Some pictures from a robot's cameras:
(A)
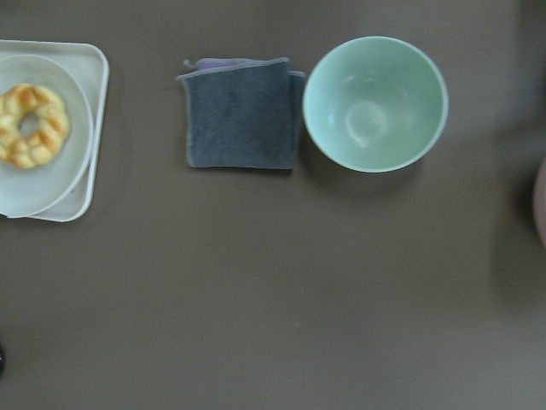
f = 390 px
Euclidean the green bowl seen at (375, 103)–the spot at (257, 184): 0.156 metres.
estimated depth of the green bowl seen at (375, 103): 0.425 metres.
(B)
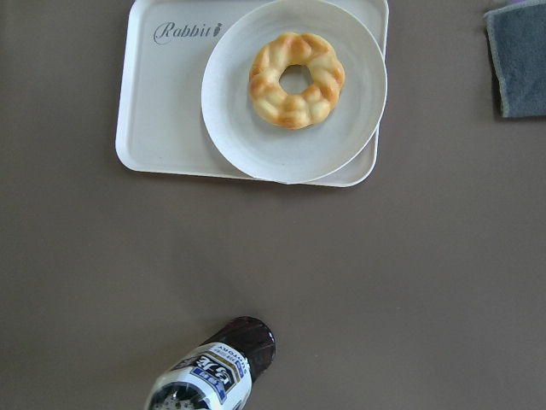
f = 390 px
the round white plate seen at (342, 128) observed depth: 0.427 metres.
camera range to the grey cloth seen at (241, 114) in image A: 0.448 metres.
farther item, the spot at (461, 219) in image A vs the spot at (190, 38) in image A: The spot at (190, 38) in image A.
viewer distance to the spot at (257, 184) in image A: 0.445 metres.
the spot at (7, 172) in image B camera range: 0.523 metres.
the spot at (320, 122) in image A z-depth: 0.413 metres.
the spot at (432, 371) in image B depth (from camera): 0.402 metres.
